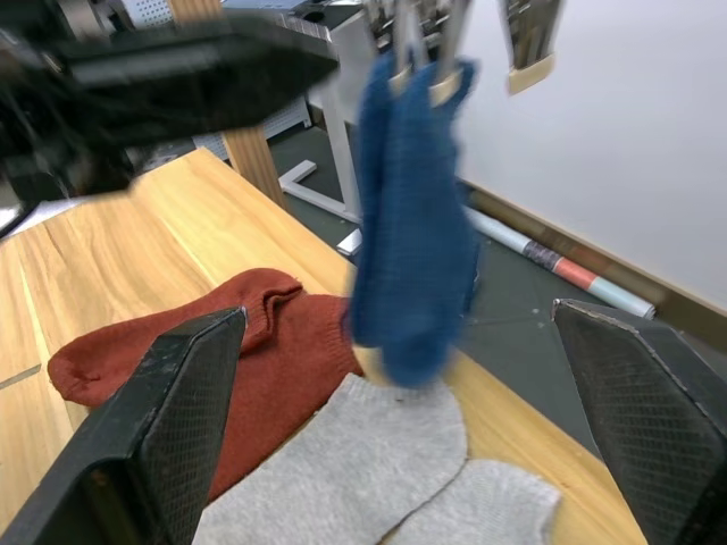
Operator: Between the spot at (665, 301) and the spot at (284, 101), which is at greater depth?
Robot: the spot at (665, 301)
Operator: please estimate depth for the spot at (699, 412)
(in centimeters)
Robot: 6.0 centimeters
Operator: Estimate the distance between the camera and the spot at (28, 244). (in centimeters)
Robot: 48.1 centimeters
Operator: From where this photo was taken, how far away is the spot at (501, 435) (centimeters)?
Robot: 27.1 centimeters
